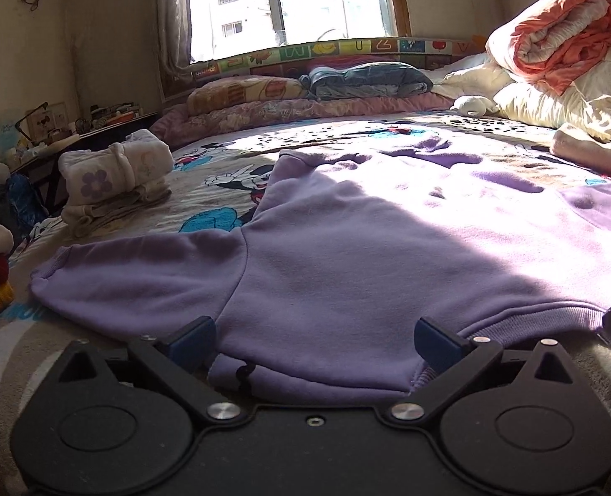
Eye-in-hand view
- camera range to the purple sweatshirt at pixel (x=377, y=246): 0.240 m.
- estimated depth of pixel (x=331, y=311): 0.186 m.
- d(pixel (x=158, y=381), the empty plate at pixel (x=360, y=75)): Not visible.
